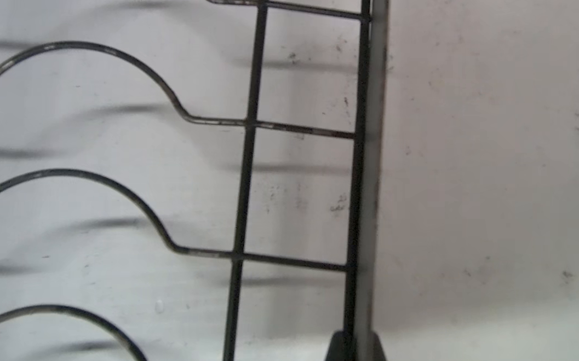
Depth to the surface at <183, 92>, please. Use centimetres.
13.5
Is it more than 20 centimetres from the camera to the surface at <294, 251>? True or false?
False.
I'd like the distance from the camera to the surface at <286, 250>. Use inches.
5.3
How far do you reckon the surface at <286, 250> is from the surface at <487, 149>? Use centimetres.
8.2
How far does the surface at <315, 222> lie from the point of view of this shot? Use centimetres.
13.4
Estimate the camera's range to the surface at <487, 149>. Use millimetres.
128
